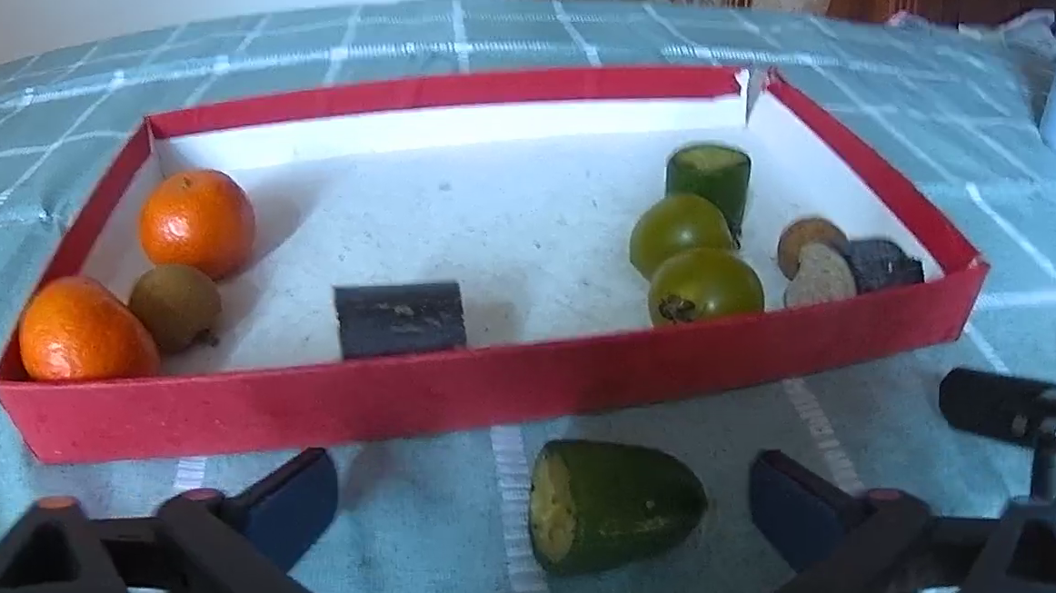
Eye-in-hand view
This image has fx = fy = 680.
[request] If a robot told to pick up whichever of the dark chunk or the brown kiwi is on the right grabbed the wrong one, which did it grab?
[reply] the brown kiwi
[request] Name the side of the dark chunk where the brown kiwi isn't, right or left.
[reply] right
